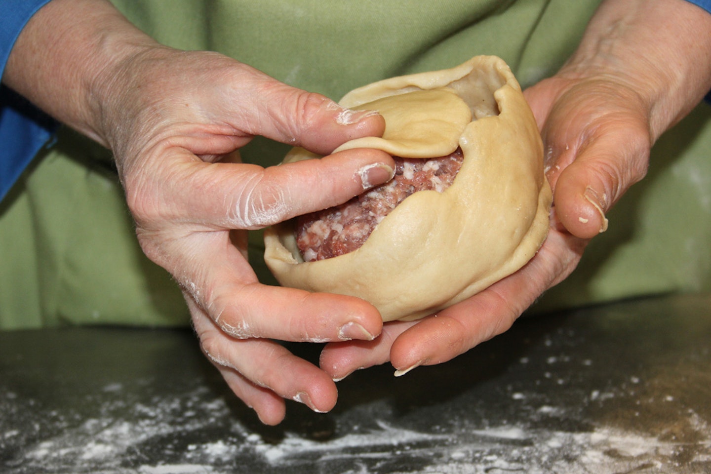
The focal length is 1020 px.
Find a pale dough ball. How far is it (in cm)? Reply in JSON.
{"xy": [435, 220], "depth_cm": 34.7}
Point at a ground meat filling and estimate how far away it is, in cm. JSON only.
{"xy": [371, 207], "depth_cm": 35.9}
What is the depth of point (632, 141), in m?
0.373
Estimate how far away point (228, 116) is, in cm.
34.8
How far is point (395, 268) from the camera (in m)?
0.350
